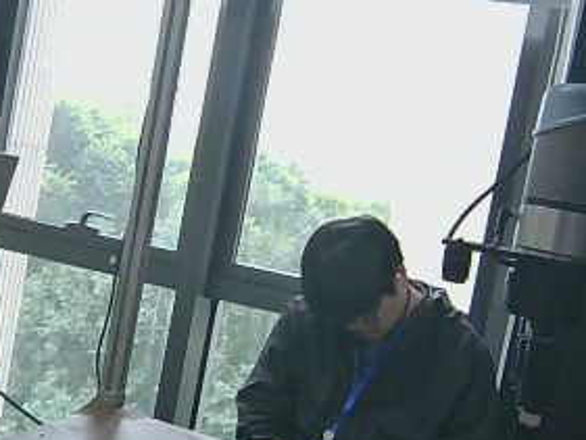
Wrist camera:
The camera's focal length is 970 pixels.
- how about the spot at pixel 157,432, is it farther than 0.6 m from the camera
Write 1 for yes and 0 for no.
- 1
- Which is more close to camera, the spot at pixel 391,292 or the spot at pixel 539,53?
- The spot at pixel 391,292.
- What's the distance from my viewpoint to the spot at pixel 434,428?
- Approximately 2.06 m.
